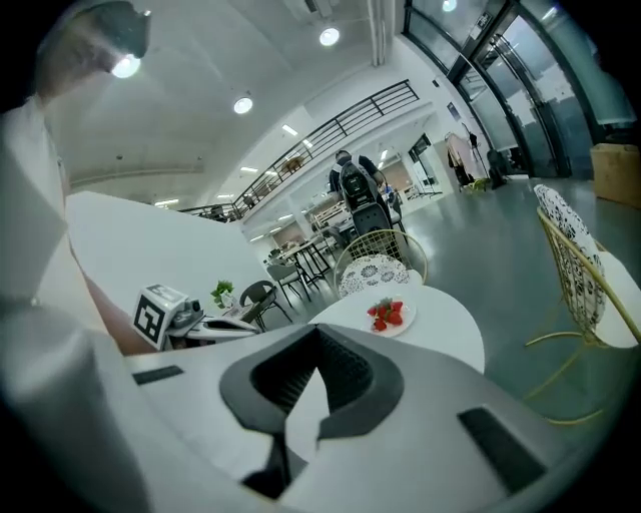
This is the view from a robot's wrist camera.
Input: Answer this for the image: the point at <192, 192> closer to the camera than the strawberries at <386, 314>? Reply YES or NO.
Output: NO
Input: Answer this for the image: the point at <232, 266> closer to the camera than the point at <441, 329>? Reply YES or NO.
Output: NO
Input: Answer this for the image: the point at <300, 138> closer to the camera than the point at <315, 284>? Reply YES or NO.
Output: NO
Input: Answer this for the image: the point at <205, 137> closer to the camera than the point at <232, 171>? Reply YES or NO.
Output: YES
